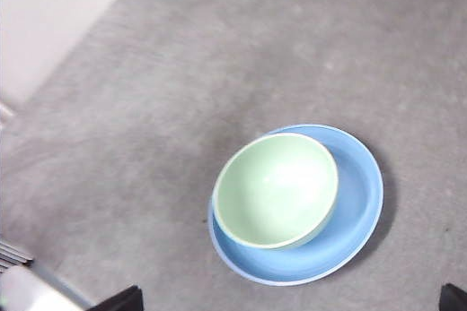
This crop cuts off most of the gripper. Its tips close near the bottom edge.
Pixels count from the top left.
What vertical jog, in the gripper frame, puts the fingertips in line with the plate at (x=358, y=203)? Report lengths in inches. down: 3.4
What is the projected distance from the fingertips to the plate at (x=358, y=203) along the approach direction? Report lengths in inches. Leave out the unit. 11.9
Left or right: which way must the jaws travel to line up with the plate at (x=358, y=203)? right
